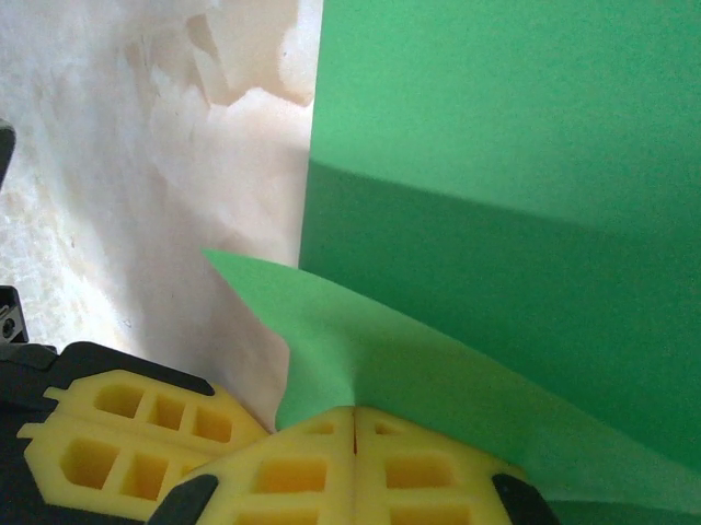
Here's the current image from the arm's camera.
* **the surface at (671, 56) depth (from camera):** 0.047m
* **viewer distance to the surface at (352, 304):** 0.084m
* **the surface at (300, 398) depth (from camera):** 0.106m
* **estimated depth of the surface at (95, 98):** 0.148m
